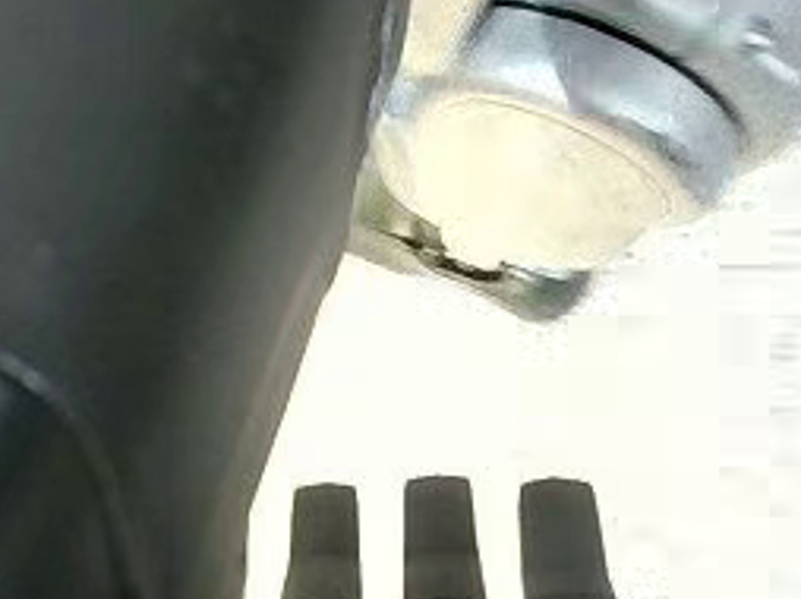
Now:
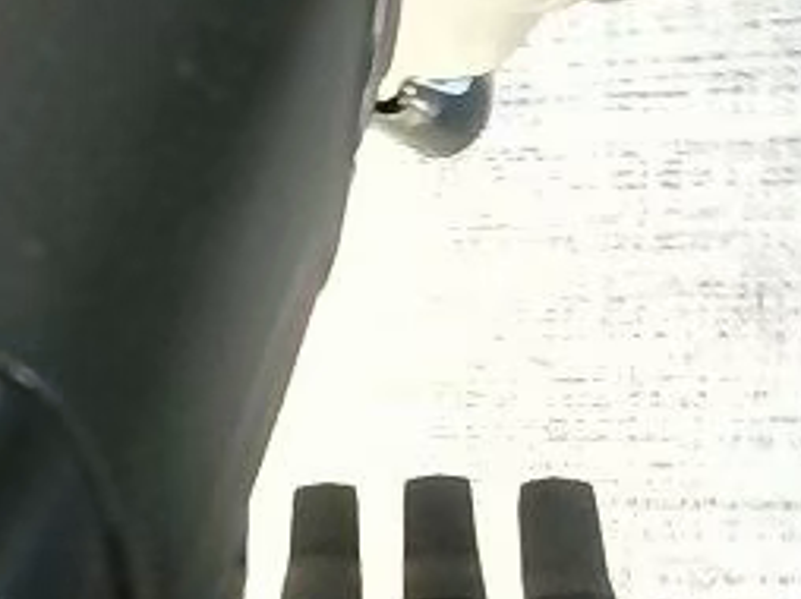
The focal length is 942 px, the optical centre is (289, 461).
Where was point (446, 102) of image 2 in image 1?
[544, 282]
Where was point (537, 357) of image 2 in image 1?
[640, 526]
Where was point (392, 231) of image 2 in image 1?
[488, 391]
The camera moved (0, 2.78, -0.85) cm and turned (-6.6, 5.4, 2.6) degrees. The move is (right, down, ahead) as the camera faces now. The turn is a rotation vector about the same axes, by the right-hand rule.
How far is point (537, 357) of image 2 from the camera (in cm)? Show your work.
Same point in image 1: (640, 526)
Lens distortion: small
With the camera's turn undone = (640, 526) rotated by (6.6, -5.4, -2.6) degrees = (542, 403)
Disparity in y = 403 - 357 = 46 px
Pixels from centre = 403 - 461 = -58 px
Depth = (focal length × move down - pixels from centre × move ahead) / disparity = (942 × 2.78 - (-58) × (-0.85)) / 46 = (2618.76 - 49.3) / 46 = 2569.46 / 46 = 55.9 cm
